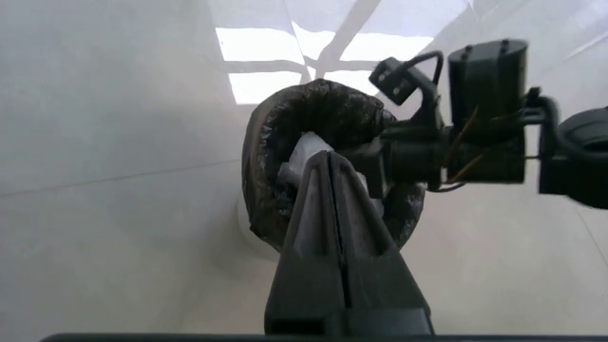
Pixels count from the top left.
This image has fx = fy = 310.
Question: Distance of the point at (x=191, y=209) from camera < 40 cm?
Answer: no

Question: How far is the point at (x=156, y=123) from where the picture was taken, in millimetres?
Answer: 604 mm

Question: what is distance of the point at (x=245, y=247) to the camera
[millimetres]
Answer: 604 mm

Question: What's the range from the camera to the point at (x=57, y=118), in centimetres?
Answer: 53.7 cm

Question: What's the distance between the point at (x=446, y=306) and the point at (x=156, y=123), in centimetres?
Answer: 73.5 cm

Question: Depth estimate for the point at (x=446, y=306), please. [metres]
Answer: 0.692 m

